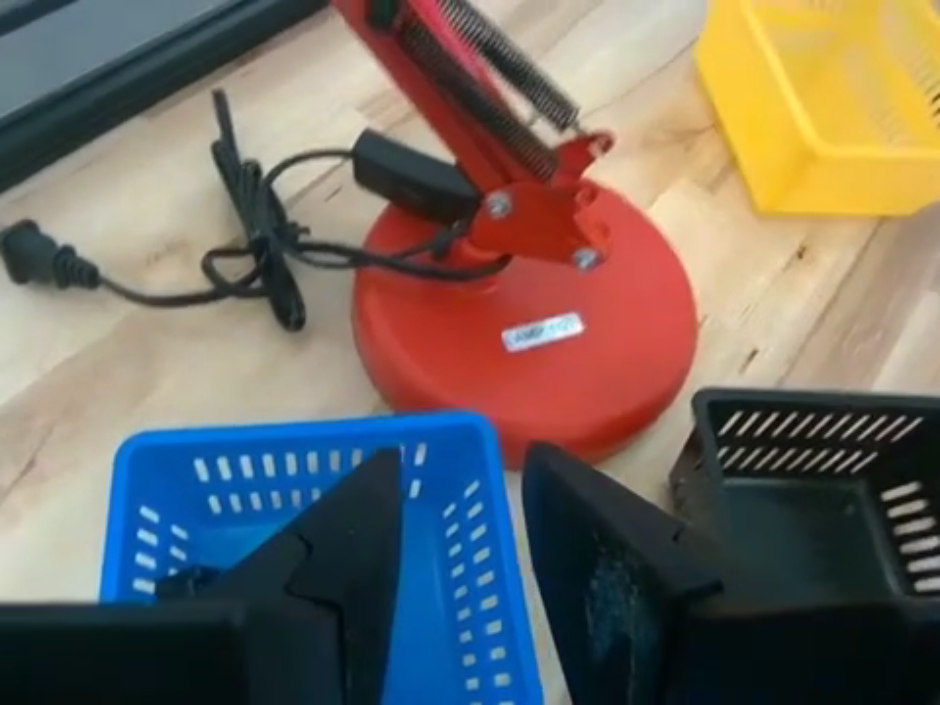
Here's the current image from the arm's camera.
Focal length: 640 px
- For horizontal centring in the photo, must the yellow tray located at column 866, row 116 travel left or right?
- Left
- in this photo, which way does the yellow tray located at column 866, row 116 have to slide to end up at the blue slatted plastic tray located at column 214, row 486: right or left?
- Left
- Seen from the camera, does the blue slatted plastic tray located at column 214, row 486 have to move closer or farther to get over to the yellow tray located at column 866, row 116?
- Farther
- Answer up or down. In the frame, which way is the yellow tray located at column 866, row 116 from the blue slatted plastic tray located at column 214, row 486?
- Up
